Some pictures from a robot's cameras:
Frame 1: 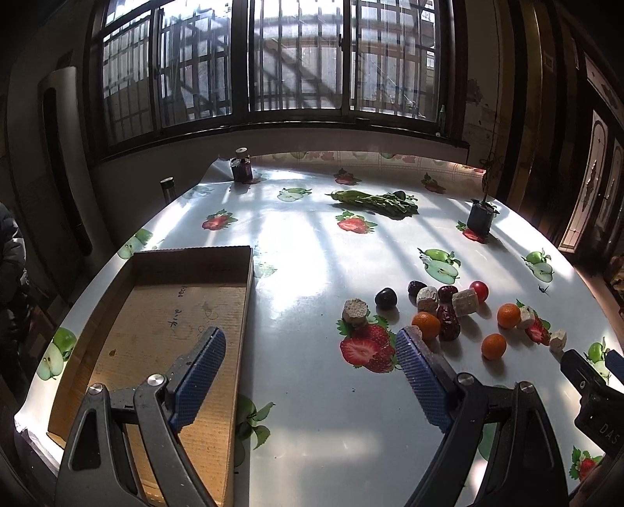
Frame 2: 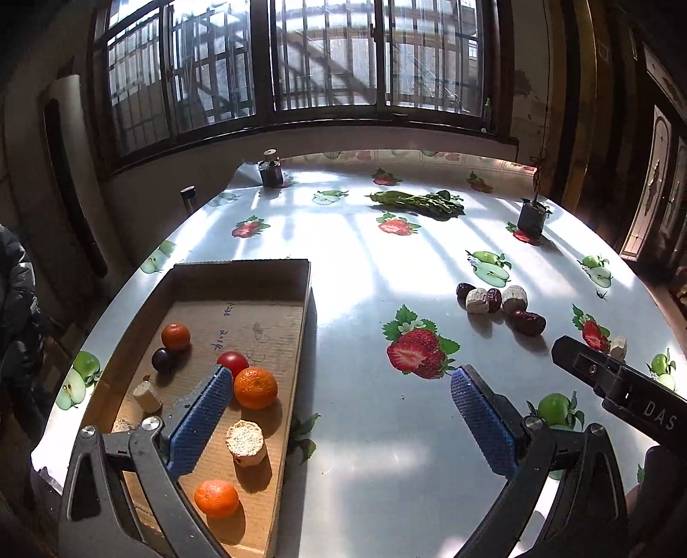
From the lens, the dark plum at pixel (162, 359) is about 21.6 cm away.
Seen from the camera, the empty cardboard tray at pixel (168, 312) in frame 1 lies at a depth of 25.8 cm.
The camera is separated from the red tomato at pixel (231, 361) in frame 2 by 20.8 cm.
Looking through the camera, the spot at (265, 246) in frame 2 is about 40.5 cm away.
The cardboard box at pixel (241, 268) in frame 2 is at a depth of 31.1 cm.
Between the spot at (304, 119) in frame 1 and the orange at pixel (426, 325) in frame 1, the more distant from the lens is the spot at (304, 119) in frame 1.
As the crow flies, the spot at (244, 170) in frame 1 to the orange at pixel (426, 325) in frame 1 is 60.3 cm.
